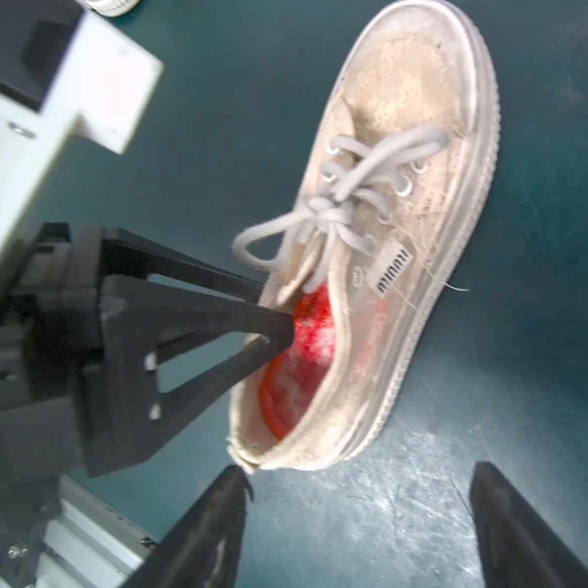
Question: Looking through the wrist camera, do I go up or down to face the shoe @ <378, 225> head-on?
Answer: up

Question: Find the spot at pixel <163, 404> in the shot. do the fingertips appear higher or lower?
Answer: lower

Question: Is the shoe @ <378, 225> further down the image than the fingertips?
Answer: no

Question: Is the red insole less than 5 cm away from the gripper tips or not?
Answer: no

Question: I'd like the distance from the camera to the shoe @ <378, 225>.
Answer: 16.1 cm

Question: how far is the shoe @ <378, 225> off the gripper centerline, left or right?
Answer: 0.9 cm right

